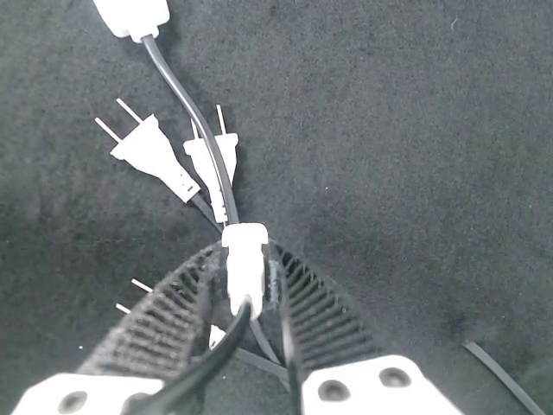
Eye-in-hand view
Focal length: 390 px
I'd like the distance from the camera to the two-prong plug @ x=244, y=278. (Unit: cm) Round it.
12 cm from the camera.
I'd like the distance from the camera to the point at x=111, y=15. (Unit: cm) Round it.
16 cm from the camera.
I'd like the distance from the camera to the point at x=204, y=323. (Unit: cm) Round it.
9 cm from the camera.
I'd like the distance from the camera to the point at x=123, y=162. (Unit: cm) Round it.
18 cm from the camera.
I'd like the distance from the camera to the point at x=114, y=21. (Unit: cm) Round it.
17 cm from the camera.
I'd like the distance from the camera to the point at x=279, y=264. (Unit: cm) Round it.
12 cm from the camera.
